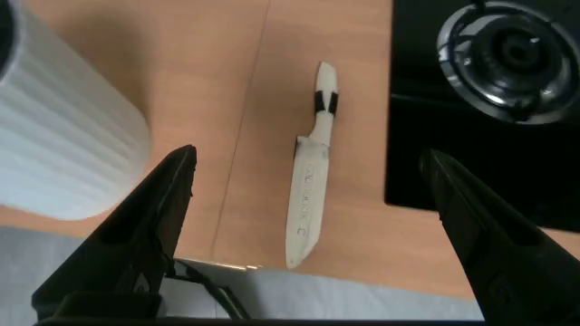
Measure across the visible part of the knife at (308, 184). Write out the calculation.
Physical span ≈ 26.3 cm
Endpoints: (298, 264), (324, 62)
Span in pixels = √((324 - 298)² + (264 - 62)²) = 204 px
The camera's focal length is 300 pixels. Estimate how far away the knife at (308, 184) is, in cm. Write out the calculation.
Distance from the camera = focal length × physical span / span in pixels = 300 × 26.3 / 204 = 38.7 cm
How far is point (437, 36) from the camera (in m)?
0.435
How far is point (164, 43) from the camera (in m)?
0.419
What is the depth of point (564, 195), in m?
0.378
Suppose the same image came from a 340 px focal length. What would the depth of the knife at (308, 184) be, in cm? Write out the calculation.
Distance from the camera = focal length × physical span / span in pixels = 340 × 26.3 / 204 = 43.8 cm
